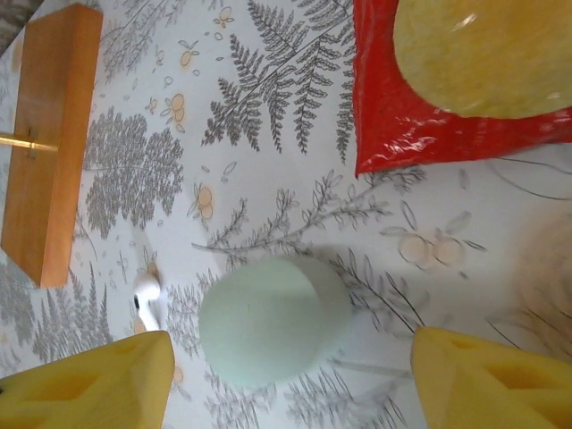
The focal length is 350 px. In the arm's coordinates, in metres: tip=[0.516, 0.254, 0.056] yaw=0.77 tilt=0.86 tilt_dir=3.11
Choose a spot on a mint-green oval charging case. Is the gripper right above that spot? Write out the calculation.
Mint-green oval charging case: at (273, 320)
Going straight down, the gripper lands at: (320, 338)
Error right in the image ≈ -0.016 m
Error up in the image ≈ 0.005 m
Image right, in the arm's axes = (cos(yaw), sin(yaw)) = (cos(0.77), sin(0.77)) = (0.718, 0.696)
Image up, in the arm's axes = (-sin(yaw), cos(yaw)) = (-0.696, 0.718)
Move = error right × image right + error up × image up = -0.016 × (0.718, 0.696) + 0.005 × (-0.696, 0.718) = (-0.015, -0.008) m
New position = tip + move = (0.516, 0.254) + (-0.015, -0.008) = (0.501, 0.246) m
Length of the move = √((-0.015)² + (-0.008)²) = 0.017 m
Lined up (within 0.02 m)? 0.017 < 0.02, so yes
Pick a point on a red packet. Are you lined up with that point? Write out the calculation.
Red packet: at (429, 125)
Going straight down, the gripper lands at: (320, 338)
Error right in the image ≈ 0.034 m
Error up in the image ≈ 0.059 m
Image right, in the arm's axes = (cos(yaw), sin(yaw)) = (cos(0.77), sin(0.77)) = (0.718, 0.696)
Image up, in the arm's axes = (-sin(yaw), cos(yaw)) = (-0.696, 0.718)
Move = error right × image right + error up × image up = 0.034 × (0.718, 0.696) + 0.059 × (-0.696, 0.718) = (-0.017, 0.066) m
New position = tip + move = (0.516, 0.254) + (-0.017, 0.066) = (0.499, 0.320) m
Length of the move = √((-0.017)² + 0.066²) = 0.068 m
Lined up (within 0.02 m)? 0.068 ≥ 0.02, so no
